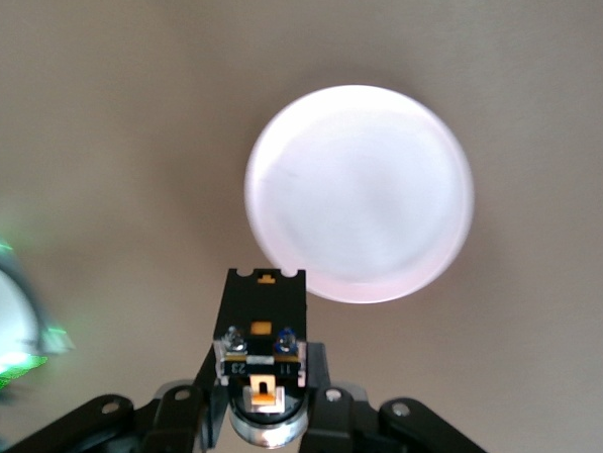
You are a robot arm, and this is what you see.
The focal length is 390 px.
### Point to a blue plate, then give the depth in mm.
I don't see the blue plate anywhere in the frame.

### Compute the depth of the pink plate at pixel (361, 193) in camera coordinates. No need to be exact.
Around 330 millimeters.

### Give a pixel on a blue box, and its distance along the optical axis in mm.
There isn't a blue box in this view.

### Let me know the depth of the point at (322, 167). No need to be exact.
Around 333 millimeters.

